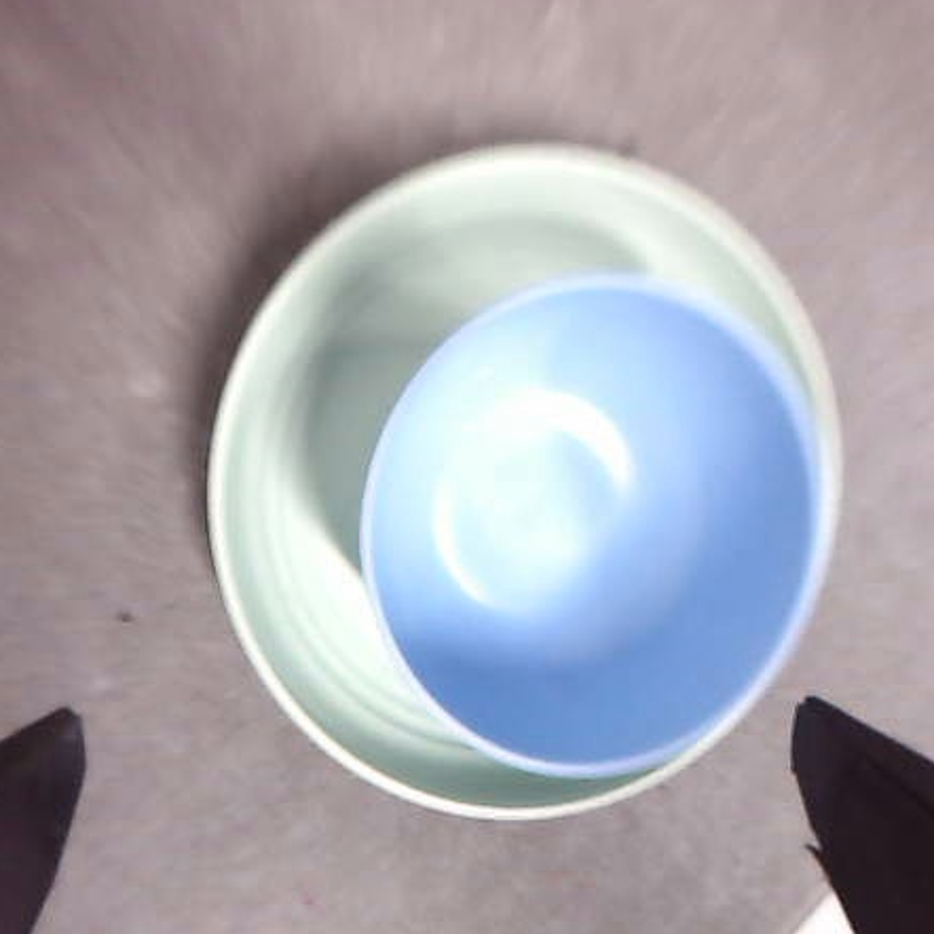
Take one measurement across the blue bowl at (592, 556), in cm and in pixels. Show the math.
True span ≈ 13.6 cm
Edges: (574, 282), (608, 773)
Apparent span = √((608 − 574)² + (773 − 282)²) = 492 px
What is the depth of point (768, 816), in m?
0.354
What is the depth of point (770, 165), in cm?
32.9
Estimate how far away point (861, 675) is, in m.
0.359
